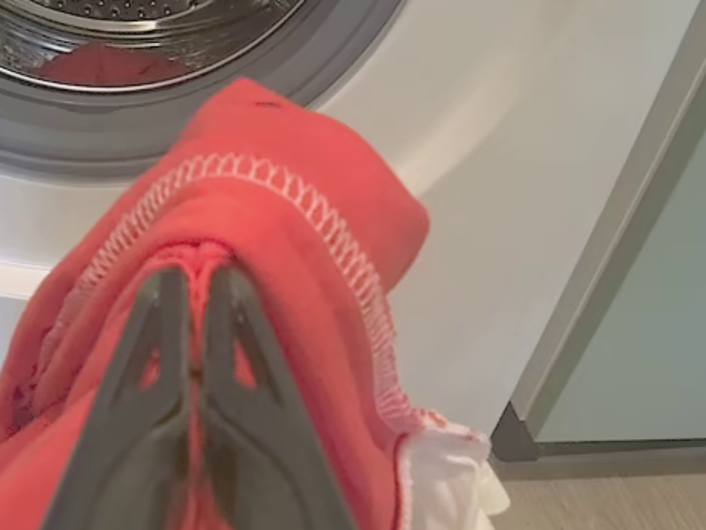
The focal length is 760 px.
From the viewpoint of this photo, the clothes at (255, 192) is 4.1 in away.
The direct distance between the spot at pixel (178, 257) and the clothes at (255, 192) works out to 0.6 in.
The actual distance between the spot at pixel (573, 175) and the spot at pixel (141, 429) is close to 15.6 in.
